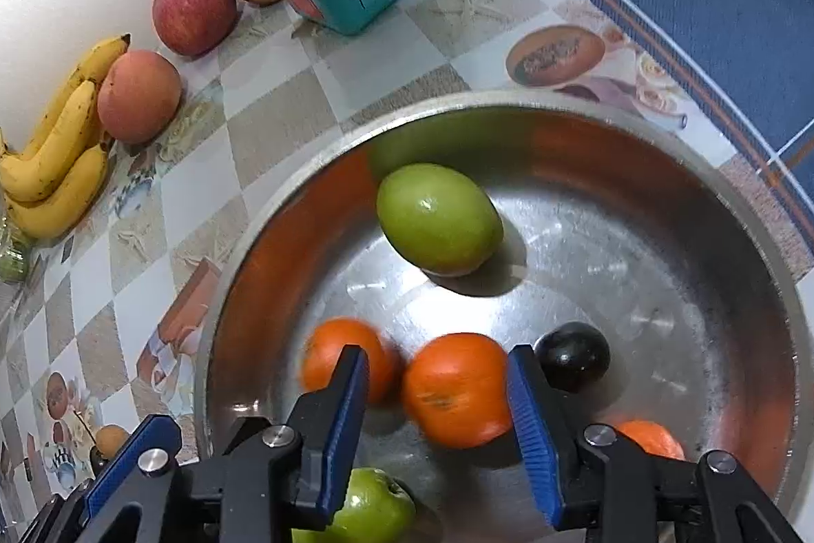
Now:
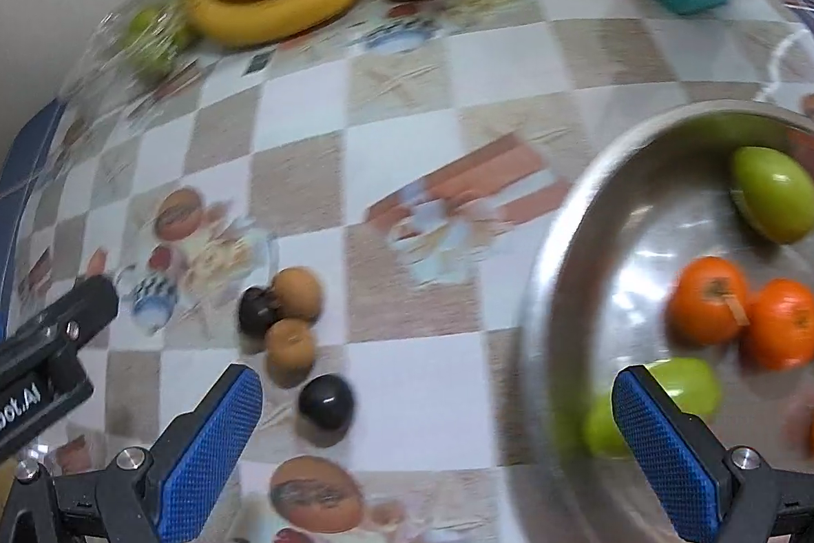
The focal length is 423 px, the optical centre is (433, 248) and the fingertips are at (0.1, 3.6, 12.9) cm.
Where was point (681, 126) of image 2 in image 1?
[300, 193]
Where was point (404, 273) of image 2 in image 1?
[167, 410]
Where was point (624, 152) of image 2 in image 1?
[243, 253]
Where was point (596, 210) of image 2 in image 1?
[228, 326]
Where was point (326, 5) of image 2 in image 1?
[88, 182]
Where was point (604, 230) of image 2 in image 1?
[256, 337]
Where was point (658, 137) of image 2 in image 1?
[275, 219]
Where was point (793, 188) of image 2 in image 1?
[423, 213]
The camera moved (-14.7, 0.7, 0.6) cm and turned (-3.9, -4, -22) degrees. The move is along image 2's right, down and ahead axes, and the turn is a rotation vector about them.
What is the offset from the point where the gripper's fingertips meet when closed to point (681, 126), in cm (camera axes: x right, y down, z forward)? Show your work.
Match in image 1: (300, 193)
Lens distortion: too large to triangulate
Depth by eye ~ 16.3 cm
Right of the camera ~ 11.3 cm
Down from the camera ~ -5.6 cm
Offset = (right, down, depth) - fingertips = (11.3, -5.6, 16.3) - (0.1, 3.6, 12.9) = (11.2, -9.2, 3.4) cm
If I closed now, would that point be between the fingertips? no
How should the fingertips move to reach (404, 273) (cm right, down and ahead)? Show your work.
Match in image 1: (167, 410)
Lens distortion: too large to triangulate
Depth by eye ~ 20.3 cm
Right of the camera = (x - centre x) * depth / focal length = (404 - 433) * 20.3 / 423 = -1.4 cm
Down from the camera = (y - centre y) * depth / focal length = (273 - 248) * 20.3 / 423 = 1.2 cm
Offset = (right, down, depth) - fingertips = (-1.4, 1.2, 20.3) - (0.1, 3.6, 12.9) = (-1.5, -2.4, 7.4) cm
If I closed now, would that point be between the fingertips? no
